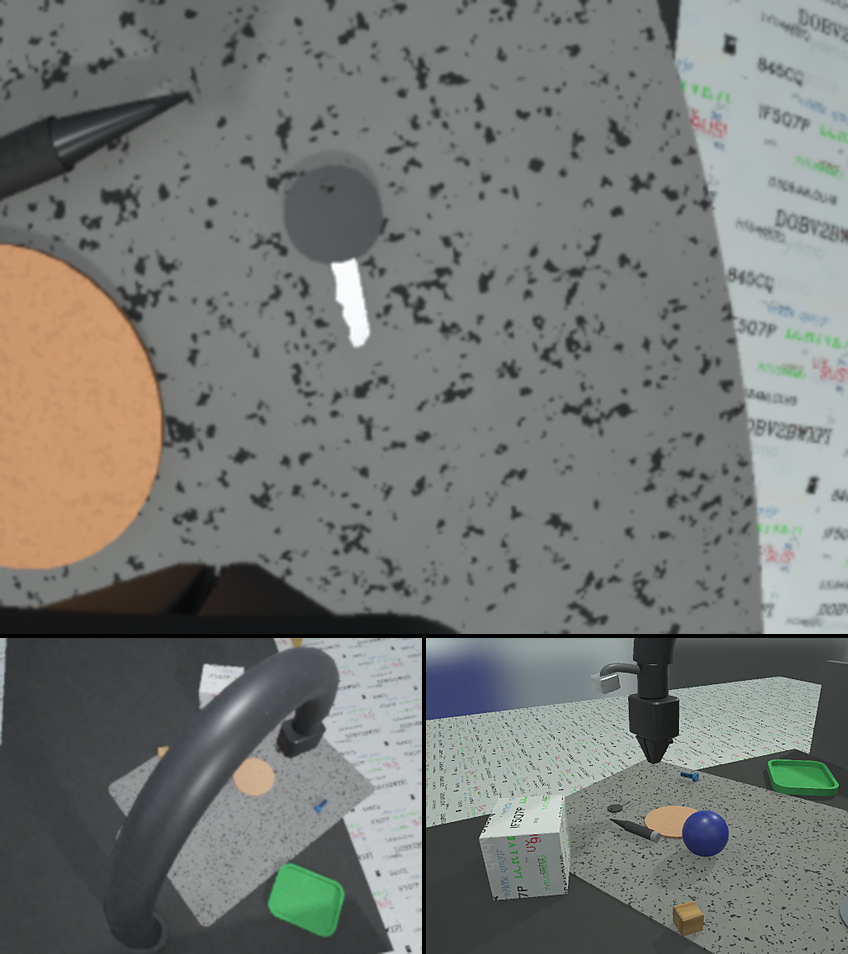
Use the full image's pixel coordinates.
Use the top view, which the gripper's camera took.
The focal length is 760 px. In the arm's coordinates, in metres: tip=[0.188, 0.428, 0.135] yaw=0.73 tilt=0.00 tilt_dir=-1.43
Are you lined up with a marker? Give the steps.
Marker: pixel (7, 166)
Where the gripper would land: (256, 460)
Gap right in the picture: about -0.064 m
Gap up in the picture: about 0.088 m
Picture right, in the arm's axes = (cos(yaw), sin(yaw)) = (cos(0.73), sin(0.73)) = (0.745, 0.667)
Picture up, in the arm's axes = (-sin(yaw), cos(yaw)) = (-0.667, 0.745)
Move = gap right * picture right + gap up * picture up = -0.064 * (0.745, 0.667) + 0.088 * (-0.667, 0.745) = (-0.106, 0.023) m
Target = tip + move = (0.188, 0.428) + (-0.106, 0.023) = (0.082, 0.451) m
Distance to move = sqrt((-0.106)^2 + 0.023^2) = 0.108 m
Lined up (within 0.02 m)? 0.108 >= 0.02, so no
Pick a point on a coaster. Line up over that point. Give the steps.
Coaster: pixel (12, 406)
Where the gripper would land: (256, 460)
Gap right in the picture: about -0.074 m
Gap up in the picture: about 0.018 m
Picture right, in the arm's axes = (cos(yaw), sin(yaw)) = (cos(0.73), sin(0.73)) = (0.745, 0.667)
Picture up, in the arm's axes = (-sin(yaw), cos(yaw)) = (-0.667, 0.745)
Move = gap right * picture right + gap up * picture up = -0.074 * (0.745, 0.667) + 0.018 * (-0.667, 0.745) = (-0.067, -0.036) m
Target = tip + move = (0.188, 0.428) + (-0.067, -0.036) = (0.121, 0.392) m
Distance to move = sqrt((-0.067)^2 + (-0.036)^2) = 0.076 m
Lined up already (within 0.02 m)? 0.076 >= 0.02, so no
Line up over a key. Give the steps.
Key: pixel (337, 232)
Where the gripper would land: (256, 460)
Gap right in the picture: about 0.025 m
Gap up in the picture: about 0.067 m
Picture right, in the arm's axes = (cos(yaw), sin(yaw)) = (cos(0.73), sin(0.73)) = (0.745, 0.667)
Picture up, in the arm's axes = (-sin(yaw), cos(yaw)) = (-0.667, 0.745)
Move = gap right * picture right + gap up * picture up = 0.025 * (0.745, 0.667) + 0.067 * (-0.667, 0.745) = (-0.026, 0.067) m
Target = tip + move = (0.188, 0.428) + (-0.026, 0.067) = (0.162, 0.495) m
Distance to move = sqrt((-0.026)^2 + 0.067^2) = 0.072 m
Lined up already (within 0.02 m)? 0.072 >= 0.02, so no
